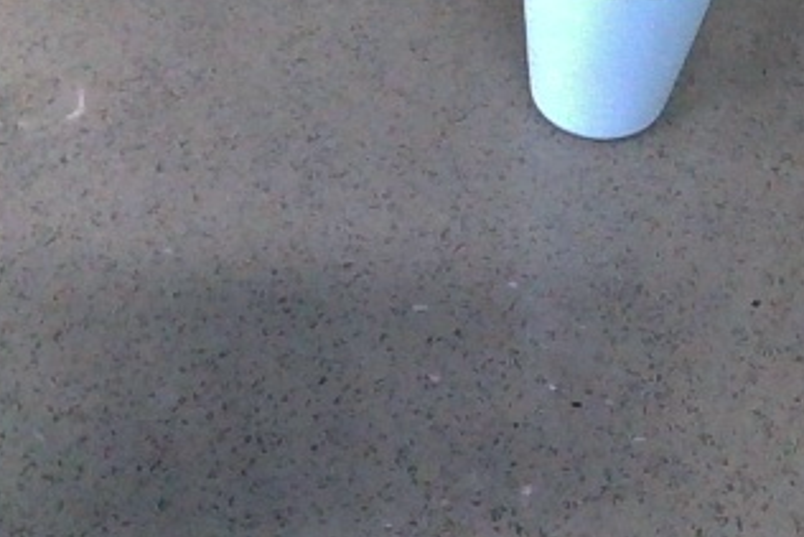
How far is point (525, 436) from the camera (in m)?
0.331
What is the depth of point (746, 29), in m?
0.468
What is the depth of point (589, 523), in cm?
31.4
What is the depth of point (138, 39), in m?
0.456
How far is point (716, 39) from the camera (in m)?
0.461
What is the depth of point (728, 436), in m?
0.333
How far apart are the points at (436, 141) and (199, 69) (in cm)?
11.4
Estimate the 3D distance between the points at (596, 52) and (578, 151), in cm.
5.0
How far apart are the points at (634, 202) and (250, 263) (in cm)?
15.3
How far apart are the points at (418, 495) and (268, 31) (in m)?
0.240
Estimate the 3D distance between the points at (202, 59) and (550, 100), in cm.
15.8
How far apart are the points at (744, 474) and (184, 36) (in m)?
0.306
